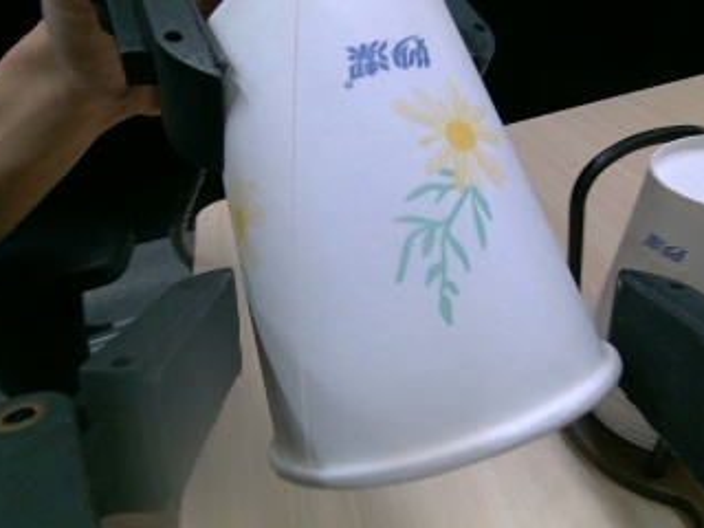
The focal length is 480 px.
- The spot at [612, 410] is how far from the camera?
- 8.2in
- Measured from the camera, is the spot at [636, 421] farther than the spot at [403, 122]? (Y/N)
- Y
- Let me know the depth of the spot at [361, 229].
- 3.5in
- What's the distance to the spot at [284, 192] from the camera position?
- 3.7in
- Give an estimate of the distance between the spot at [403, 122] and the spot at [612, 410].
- 7.3in
